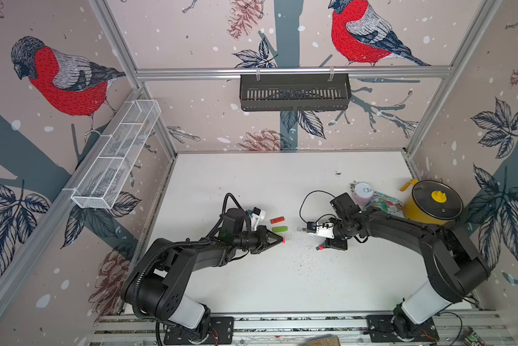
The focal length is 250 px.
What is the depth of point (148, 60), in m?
0.93
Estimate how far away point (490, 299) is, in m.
0.81
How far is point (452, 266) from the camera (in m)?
0.46
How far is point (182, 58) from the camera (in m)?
0.93
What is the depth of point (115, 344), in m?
0.74
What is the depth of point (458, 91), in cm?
98.3
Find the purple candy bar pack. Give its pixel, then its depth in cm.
(473, 342), 71.0 cm
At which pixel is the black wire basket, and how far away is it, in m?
(299, 91), 1.077 m
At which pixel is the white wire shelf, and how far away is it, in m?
(119, 144), 0.826 m
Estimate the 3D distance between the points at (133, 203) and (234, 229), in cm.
49.3
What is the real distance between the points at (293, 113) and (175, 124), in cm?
54.8
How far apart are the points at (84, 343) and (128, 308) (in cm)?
12.6
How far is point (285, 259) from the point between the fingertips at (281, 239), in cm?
8.8
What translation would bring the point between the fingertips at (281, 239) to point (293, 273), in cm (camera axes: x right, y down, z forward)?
4.2, 12.0, 0.4
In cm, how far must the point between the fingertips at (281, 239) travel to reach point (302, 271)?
13.4
